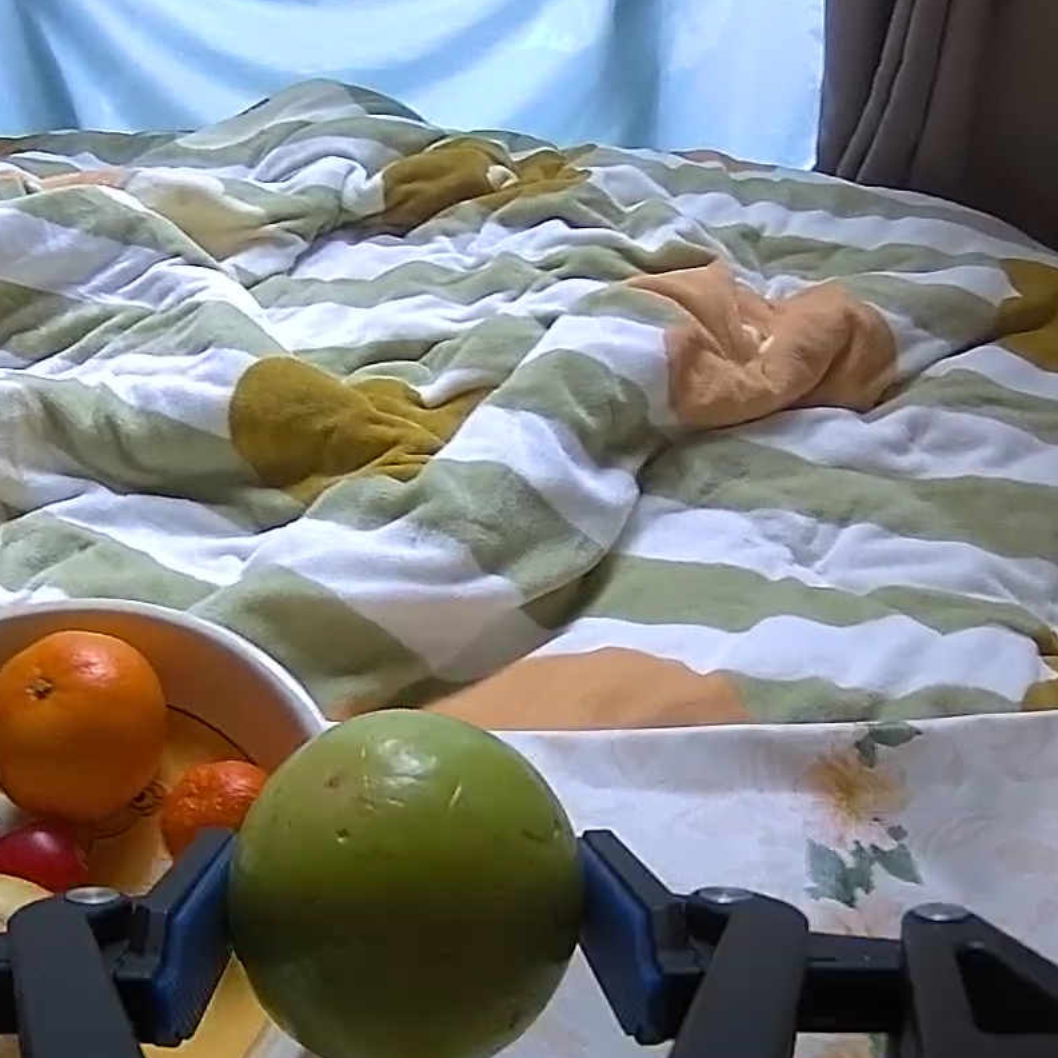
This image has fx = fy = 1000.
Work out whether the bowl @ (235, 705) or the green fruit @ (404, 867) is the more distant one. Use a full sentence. Comparing how far the bowl @ (235, 705) and the green fruit @ (404, 867) are from the camera, the farther is the bowl.
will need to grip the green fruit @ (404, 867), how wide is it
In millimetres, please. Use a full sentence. The breadth of the green fruit @ (404, 867) is about 44 millimetres.
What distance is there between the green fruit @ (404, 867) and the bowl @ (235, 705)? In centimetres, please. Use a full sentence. The bowl @ (235, 705) lies at a distance from the green fruit @ (404, 867) of about 19 centimetres.
